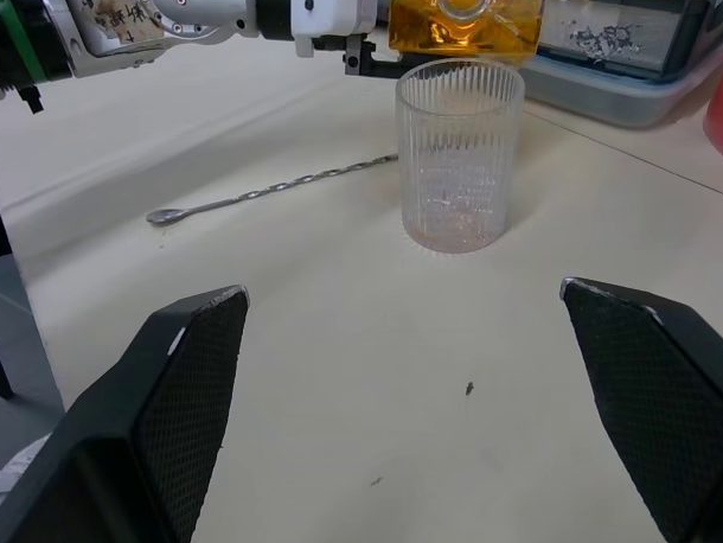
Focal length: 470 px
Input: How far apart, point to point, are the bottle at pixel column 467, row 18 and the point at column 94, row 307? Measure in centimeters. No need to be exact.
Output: Approx. 27 centimeters.
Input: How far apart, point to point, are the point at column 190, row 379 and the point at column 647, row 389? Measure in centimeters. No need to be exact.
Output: Approx. 7 centimeters.
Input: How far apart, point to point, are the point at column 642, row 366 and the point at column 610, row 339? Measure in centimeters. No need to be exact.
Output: Approx. 1 centimeter.
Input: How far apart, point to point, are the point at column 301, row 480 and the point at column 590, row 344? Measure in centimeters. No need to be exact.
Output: Approx. 14 centimeters.
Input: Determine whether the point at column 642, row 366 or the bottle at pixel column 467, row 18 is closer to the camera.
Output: The point at column 642, row 366.
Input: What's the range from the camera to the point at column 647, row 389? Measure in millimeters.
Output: Approx. 75 millimeters.
